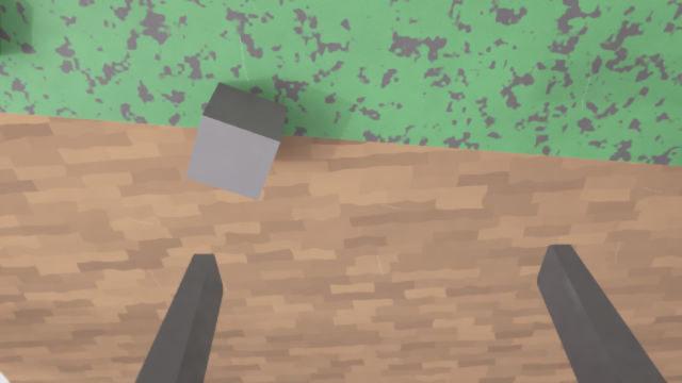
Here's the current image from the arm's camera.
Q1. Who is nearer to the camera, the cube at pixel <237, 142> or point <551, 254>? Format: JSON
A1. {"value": "point <551, 254>"}

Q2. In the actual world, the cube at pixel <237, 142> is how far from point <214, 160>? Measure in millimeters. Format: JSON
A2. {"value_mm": 15}

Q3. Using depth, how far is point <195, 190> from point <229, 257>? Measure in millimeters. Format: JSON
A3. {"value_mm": 56}

